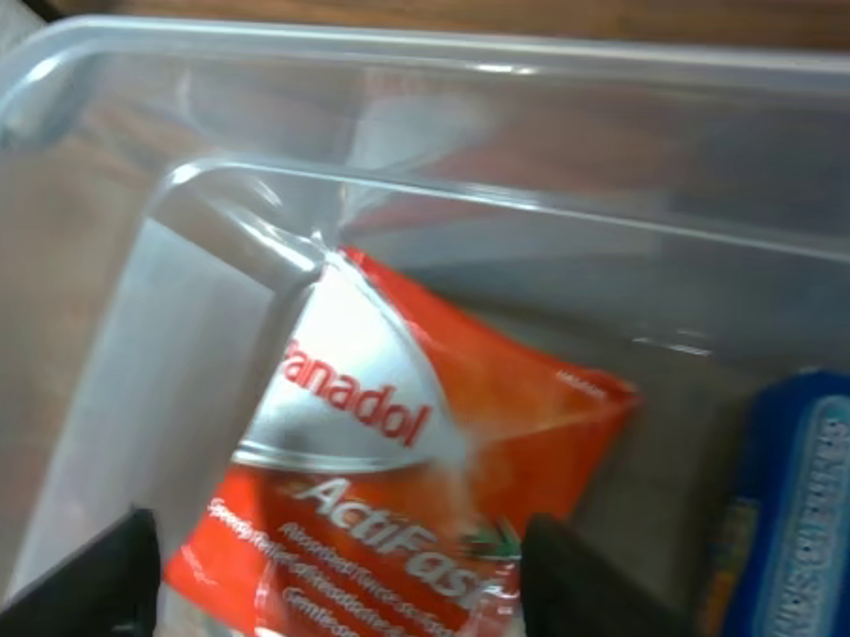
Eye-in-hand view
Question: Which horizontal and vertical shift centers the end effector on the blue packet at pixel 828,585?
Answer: 8.0 cm right, 0.7 cm down

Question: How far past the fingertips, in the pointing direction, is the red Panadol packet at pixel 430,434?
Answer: 2.2 cm

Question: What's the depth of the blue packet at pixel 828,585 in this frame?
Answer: 9.9 cm

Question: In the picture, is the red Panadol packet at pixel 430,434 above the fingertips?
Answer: yes

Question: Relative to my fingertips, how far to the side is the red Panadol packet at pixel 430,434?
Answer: 1.7 cm right

